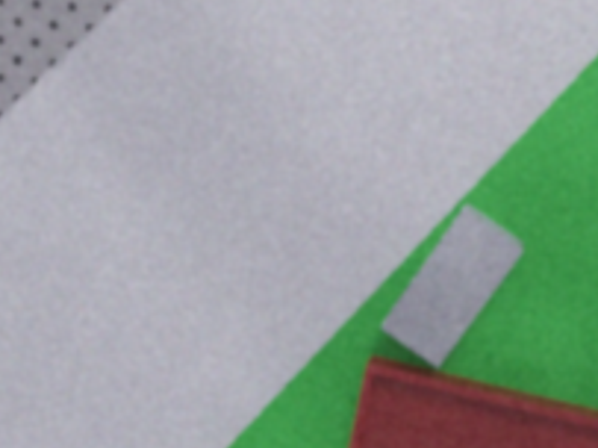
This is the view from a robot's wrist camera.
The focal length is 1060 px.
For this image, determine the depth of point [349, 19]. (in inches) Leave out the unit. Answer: 15.3
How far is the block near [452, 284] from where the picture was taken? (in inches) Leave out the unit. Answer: 14.7
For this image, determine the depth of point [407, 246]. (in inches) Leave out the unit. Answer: 15.6
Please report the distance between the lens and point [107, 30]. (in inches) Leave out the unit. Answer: 16.1
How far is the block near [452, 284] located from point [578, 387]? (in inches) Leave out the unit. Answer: 2.6
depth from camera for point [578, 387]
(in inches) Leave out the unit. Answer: 15.3
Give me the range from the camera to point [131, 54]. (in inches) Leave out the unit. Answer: 16.0
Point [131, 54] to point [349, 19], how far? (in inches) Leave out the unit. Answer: 3.3
